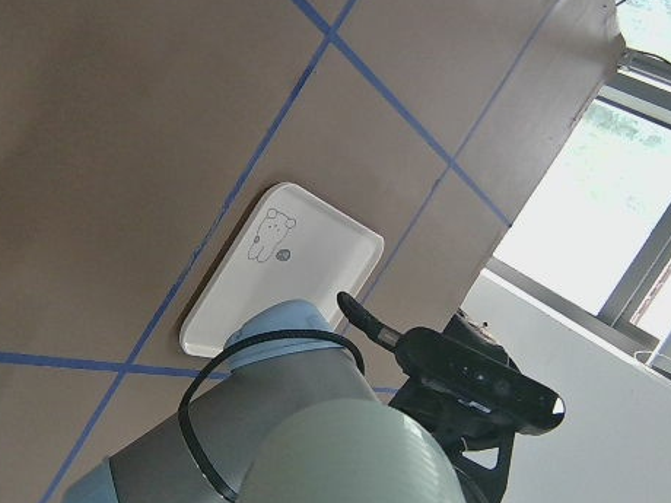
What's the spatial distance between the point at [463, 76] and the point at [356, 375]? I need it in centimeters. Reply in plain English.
The vector from the point at [463, 76] to the point at [356, 375] has a length of 56.6 centimeters.
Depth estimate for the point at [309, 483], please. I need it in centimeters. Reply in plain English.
Measured from the camera, the point at [309, 483] is 15.7 centimeters away.
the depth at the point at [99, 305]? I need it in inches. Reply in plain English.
From the lens, the point at [99, 305] is about 24.4 inches away.
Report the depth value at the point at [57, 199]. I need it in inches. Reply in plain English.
The distance between the lens and the point at [57, 199] is 20.7 inches.
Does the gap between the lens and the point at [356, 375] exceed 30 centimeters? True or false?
true
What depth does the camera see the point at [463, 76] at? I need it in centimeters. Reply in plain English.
The distance from the camera to the point at [463, 76] is 90.4 centimeters.
